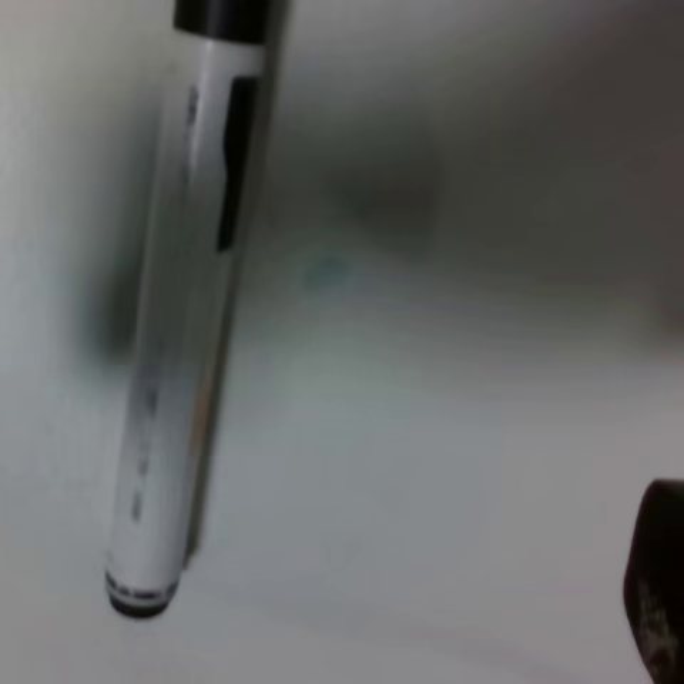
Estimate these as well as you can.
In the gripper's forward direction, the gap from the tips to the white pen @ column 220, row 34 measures 1.2 inches.
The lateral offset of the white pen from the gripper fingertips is 0.2 inches left.
